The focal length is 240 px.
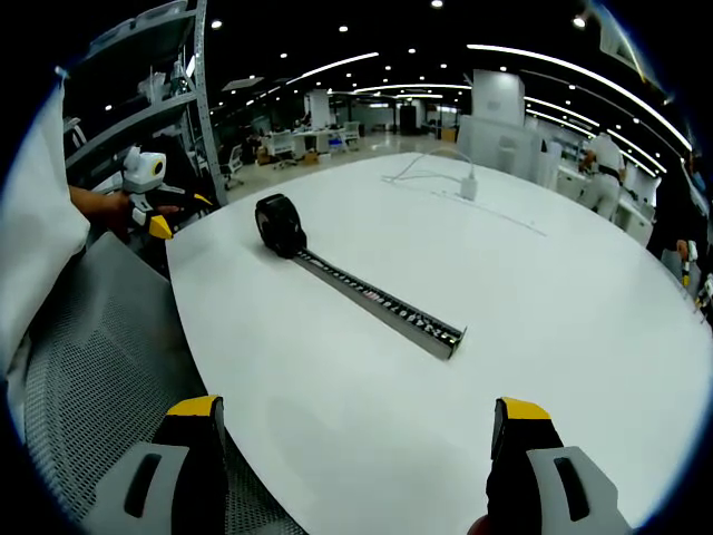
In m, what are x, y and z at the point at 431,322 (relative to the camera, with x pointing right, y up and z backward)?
(0.066, -0.036, -0.208)

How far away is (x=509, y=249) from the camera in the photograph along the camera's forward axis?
0.982ft

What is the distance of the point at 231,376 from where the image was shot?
0.180 metres

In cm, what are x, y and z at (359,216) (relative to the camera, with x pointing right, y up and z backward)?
(0.0, 11.3, -39.0)

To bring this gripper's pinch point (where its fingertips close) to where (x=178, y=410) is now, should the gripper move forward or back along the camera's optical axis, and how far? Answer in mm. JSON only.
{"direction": "back", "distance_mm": 51}

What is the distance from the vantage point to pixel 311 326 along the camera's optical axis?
0.222m

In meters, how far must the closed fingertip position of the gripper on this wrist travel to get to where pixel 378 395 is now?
0.048

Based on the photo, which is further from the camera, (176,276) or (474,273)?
(176,276)

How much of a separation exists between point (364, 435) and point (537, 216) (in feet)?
1.691

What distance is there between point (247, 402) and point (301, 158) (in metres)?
4.395

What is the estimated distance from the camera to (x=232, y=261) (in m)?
0.338

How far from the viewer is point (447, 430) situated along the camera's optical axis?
0.138 m

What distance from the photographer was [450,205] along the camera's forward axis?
0.413m

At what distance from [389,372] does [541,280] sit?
9.45 inches

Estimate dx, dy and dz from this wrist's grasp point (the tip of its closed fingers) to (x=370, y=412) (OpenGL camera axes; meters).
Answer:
(0.004, -0.034, -0.030)

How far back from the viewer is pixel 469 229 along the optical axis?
34.3cm

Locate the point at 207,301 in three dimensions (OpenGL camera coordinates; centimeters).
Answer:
(-19.2, -2.3, -25.5)

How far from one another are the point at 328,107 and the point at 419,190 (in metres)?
5.618

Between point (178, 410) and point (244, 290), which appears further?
point (244, 290)

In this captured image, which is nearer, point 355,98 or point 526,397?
point 526,397

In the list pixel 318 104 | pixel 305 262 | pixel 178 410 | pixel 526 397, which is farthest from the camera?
pixel 318 104

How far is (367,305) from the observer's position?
0.236 metres

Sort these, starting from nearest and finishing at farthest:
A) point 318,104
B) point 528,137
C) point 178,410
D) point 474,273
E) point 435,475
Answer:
point 178,410 → point 435,475 → point 474,273 → point 528,137 → point 318,104

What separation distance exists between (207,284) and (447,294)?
0.314 metres

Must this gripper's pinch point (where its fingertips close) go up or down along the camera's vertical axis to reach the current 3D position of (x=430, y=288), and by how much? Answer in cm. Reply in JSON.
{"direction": "up", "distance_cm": 5.7}

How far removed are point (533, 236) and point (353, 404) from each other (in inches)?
15.24

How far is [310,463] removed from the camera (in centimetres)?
12.6
